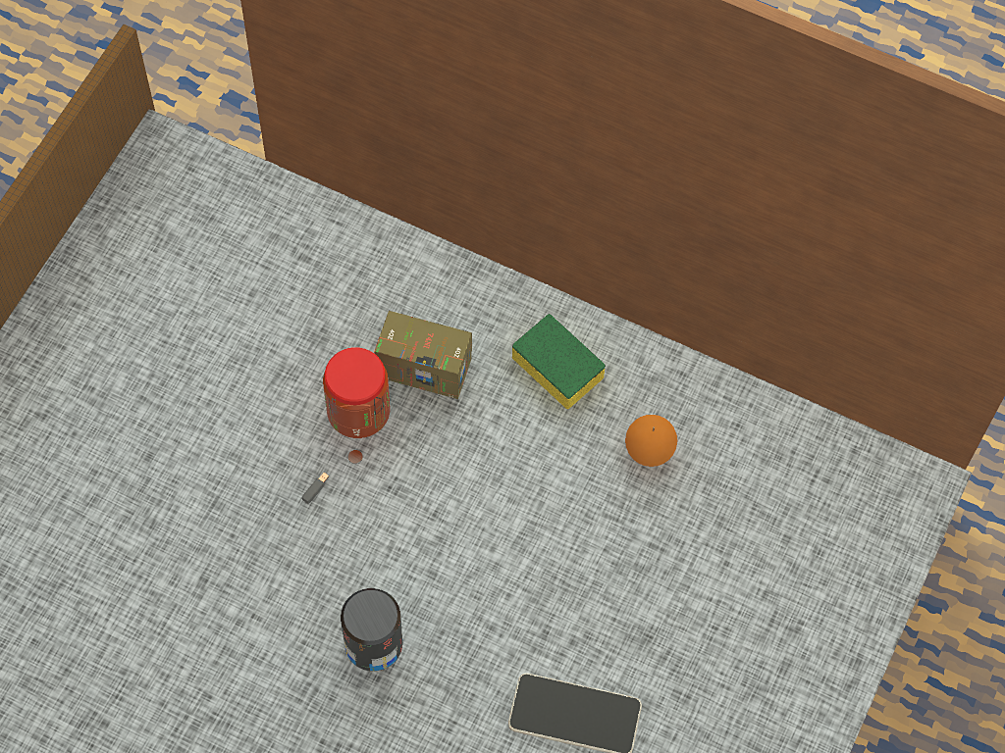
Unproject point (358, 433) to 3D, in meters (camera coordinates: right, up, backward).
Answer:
(-0.190, -0.076, -2.850)

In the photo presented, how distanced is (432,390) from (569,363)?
18.8 cm

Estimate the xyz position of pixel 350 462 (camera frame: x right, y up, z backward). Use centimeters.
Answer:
(-20.1, -11.4, -285.3)

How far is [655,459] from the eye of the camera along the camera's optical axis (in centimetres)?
281.7

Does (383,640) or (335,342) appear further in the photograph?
(335,342)

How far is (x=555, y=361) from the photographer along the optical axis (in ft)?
9.452

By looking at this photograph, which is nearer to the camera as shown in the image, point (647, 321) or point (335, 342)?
point (335, 342)

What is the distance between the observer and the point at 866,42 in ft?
13.282

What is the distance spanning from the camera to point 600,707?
2706mm

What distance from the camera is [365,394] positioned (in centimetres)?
277.0

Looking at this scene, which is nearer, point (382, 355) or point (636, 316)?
point (382, 355)

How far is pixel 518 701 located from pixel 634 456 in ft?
1.182

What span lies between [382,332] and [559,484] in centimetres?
30.9

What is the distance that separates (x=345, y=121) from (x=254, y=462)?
809mm

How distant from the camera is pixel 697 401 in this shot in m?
2.902

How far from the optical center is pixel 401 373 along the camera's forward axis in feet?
9.428

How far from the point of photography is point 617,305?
356.3cm
